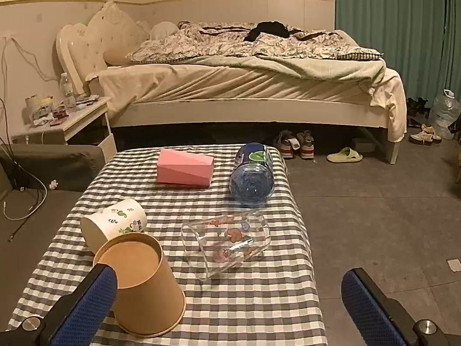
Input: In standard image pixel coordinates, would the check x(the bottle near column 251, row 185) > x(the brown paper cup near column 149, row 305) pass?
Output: yes
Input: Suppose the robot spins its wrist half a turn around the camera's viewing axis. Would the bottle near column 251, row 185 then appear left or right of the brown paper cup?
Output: left
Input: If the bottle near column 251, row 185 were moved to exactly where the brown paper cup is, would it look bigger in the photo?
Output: yes
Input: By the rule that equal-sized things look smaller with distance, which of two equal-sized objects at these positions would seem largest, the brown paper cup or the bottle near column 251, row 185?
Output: the brown paper cup
